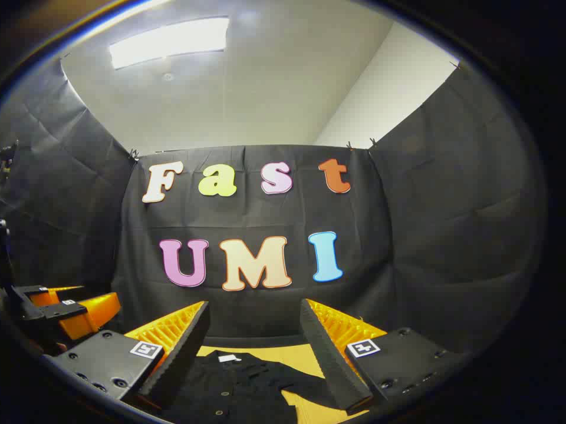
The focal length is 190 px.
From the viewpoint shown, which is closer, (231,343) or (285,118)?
(231,343)

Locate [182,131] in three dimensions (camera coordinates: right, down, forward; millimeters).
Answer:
(-1201, -1212, 2022)

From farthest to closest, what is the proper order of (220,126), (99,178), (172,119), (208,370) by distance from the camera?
(220,126) → (172,119) → (99,178) → (208,370)

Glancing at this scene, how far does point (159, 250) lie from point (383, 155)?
5.349ft

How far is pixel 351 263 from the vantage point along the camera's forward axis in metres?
0.994

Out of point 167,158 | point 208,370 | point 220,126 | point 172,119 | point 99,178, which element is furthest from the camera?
point 220,126

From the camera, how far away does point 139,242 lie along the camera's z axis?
896 mm

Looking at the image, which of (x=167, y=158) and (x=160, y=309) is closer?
(x=160, y=309)

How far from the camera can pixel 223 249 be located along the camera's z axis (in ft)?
3.140

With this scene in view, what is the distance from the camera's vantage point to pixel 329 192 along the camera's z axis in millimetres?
1156

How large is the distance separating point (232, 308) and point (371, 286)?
31.16 inches

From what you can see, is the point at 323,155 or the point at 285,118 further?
the point at 285,118

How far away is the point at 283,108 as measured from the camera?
2.059 meters

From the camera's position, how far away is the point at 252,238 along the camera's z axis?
99.9cm

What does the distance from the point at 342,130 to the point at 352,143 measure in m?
0.442

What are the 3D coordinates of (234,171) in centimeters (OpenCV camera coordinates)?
(-29.2, -29.5, 115.7)

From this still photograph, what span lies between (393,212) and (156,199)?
149.2cm

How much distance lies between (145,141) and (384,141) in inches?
105.07

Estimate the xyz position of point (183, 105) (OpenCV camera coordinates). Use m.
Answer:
(-1.025, -1.408, 1.647)

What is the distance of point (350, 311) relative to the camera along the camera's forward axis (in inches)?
35.89

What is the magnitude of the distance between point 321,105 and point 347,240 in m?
1.983

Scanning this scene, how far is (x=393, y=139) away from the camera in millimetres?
1131

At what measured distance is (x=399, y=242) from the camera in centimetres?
102.4
